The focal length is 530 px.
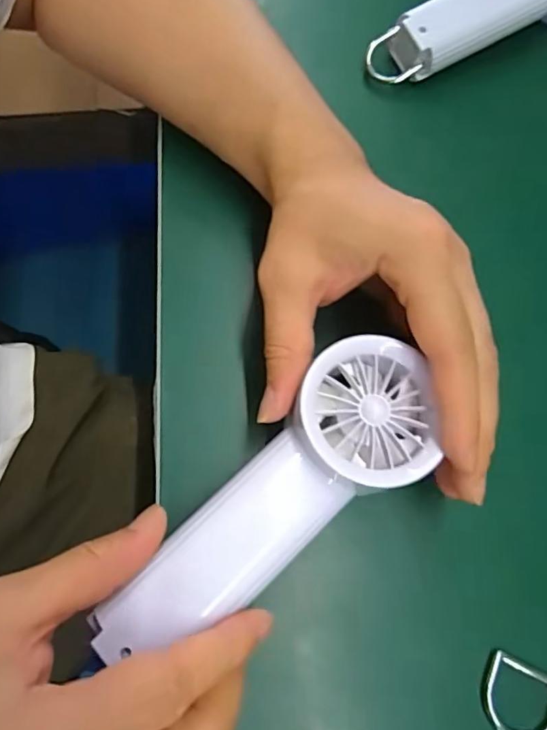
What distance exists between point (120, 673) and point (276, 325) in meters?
0.142

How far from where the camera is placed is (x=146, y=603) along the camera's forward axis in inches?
8.12

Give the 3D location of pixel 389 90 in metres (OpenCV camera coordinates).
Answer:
(0.076, -0.183, 0.355)

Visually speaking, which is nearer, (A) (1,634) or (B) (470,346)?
(A) (1,634)

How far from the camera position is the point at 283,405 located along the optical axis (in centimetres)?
23.3

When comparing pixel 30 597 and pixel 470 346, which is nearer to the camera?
pixel 30 597

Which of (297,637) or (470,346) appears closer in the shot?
(470,346)

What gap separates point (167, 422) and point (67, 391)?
17.7 cm

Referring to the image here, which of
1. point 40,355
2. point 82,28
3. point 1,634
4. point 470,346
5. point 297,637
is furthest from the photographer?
point 40,355

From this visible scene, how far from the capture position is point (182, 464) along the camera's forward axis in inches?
11.04

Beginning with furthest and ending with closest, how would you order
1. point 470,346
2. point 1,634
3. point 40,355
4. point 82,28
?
point 40,355 > point 82,28 > point 470,346 > point 1,634

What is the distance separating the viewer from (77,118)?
19.73 inches

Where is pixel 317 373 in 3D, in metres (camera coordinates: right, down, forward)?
(0.018, 0.003, 0.227)

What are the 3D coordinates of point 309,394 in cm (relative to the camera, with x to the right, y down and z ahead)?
(1.4, 1.2, 22.6)

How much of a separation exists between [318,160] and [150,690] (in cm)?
22.5

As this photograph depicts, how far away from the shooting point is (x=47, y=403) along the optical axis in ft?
1.339

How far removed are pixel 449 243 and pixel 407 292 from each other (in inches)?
1.30

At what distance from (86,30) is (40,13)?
38 millimetres

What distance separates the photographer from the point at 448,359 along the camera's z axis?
0.213 m

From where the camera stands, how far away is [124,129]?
542 millimetres

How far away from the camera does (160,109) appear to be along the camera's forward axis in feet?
1.031

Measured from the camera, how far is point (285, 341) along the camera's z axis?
23.3cm

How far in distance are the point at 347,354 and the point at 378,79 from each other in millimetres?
219
